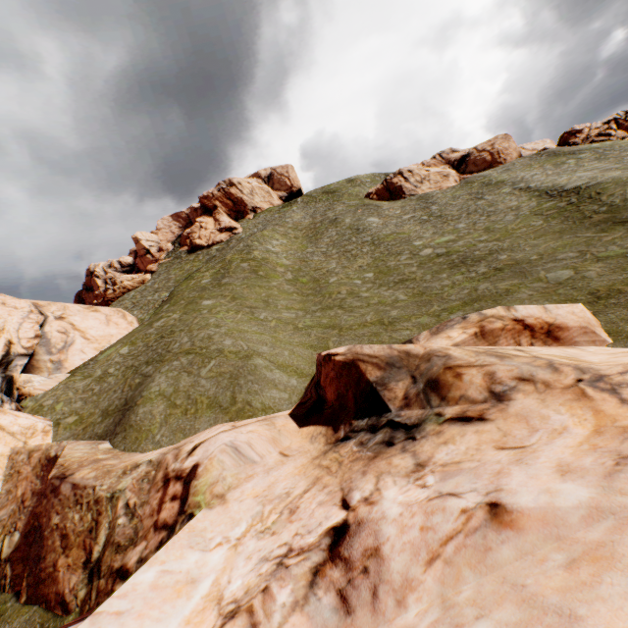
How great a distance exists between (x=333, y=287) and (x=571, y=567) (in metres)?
26.4

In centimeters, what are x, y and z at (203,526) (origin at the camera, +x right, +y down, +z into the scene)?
(-244, 470, 695)

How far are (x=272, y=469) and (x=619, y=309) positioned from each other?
14690 mm

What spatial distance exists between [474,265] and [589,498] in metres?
21.6

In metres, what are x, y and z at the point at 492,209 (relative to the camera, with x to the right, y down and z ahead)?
(18.19, -10.67, 32.06)

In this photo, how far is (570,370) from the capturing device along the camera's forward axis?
23.2 feet

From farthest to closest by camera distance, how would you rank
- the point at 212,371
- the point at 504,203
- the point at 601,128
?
the point at 601,128, the point at 504,203, the point at 212,371

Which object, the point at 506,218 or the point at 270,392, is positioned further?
the point at 506,218

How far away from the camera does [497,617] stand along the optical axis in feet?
9.39

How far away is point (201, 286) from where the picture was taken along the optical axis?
32.0 metres

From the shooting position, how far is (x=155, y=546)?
7941mm

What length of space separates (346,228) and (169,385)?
117 ft

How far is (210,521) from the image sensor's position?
7.13 m

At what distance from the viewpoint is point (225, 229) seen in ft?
223

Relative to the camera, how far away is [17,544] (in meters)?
11.0

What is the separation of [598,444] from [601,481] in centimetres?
130

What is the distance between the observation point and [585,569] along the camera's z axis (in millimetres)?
2709

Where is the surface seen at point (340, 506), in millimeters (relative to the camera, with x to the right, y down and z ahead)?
(524, 3886, 6328)

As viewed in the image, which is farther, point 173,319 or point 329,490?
point 173,319

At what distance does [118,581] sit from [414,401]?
8868 mm

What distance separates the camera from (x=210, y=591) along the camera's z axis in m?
5.32

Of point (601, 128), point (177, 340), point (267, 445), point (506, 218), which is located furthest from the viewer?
point (601, 128)

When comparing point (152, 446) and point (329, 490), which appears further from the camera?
point (152, 446)
